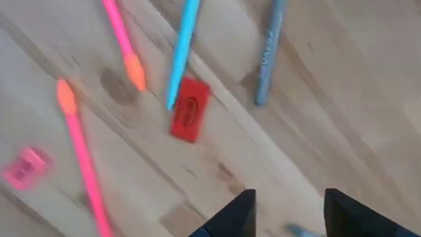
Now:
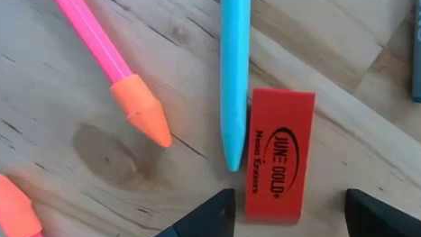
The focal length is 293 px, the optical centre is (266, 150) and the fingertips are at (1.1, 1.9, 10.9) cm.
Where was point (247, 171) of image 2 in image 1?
[174, 111]
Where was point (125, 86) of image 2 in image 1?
[130, 59]
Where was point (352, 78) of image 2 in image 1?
[230, 83]
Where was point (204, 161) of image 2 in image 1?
[156, 101]
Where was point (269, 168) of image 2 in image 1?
[183, 112]
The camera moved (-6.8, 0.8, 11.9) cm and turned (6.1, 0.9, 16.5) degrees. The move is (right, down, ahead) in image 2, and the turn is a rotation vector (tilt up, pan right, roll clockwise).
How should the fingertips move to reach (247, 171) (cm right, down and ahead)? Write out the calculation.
Same point in image 1: (174, 111)
Lens distortion: small
With the camera's turn undone = (174, 111) rotated by (-6.1, -0.9, -16.5) degrees = (166, 170)
Shift in x = 166 - 247 = -81 px
Pixels from centre = 166 - 266 = -100 px
Depth = (focal length · move right - pixels from centre · move ahead) / shift = (293 · (-6.8) - (-100) · 11.9) / (-81) = (-1992.4 - (-1190)) / (-81) = -802.4 / (-81) = 9.9 cm
Right of the camera = (x - centre x) · depth / focal length = (247 - 266) · 9.9 / 293 = -0.6 cm
Down from the camera = (y - centre y) · depth / focal length = (171 - 150) · 9.9 / 293 = 0.7 cm
Offset = (right, down, depth) - fingertips = (-0.6, 0.7, 9.9) - (1.1, 1.9, 10.9) = (-1.7, -1.2, -1.0) cm
Between the fingers? maybe
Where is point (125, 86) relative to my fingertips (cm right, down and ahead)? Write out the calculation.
Same point in image 1: (130, 59)
Lens distortion: small
With the camera's turn undone = (130, 59) rotated by (-6.1, -0.9, -16.5) degrees = (112, 133)
Shift in y = 133 - 86 = 47 px
Pixels from centre = 133 - 150 = -17 px
Depth = (focal length · move down - pixels from centre · move ahead) / shift = (293 · 0.8 - (-17) · 11.9) / 47 = (234.4 - (-202.3)) / 47 = 436.7 / 47 = 9.3 cm
Right of the camera = (x - centre x) · depth / focal length = (125 - 266) · 9.3 / 293 = -4.5 cm
Down from the camera = (y - centre y) · depth / focal length = (86 - 150) · 9.3 / 293 = -2.0 cm
Offset = (right, down, depth) - fingertips = (-4.5, -2.0, 9.3) - (1.1, 1.9, 10.9) = (-5.6, -3.9, -1.6) cm
Between the fingers? no
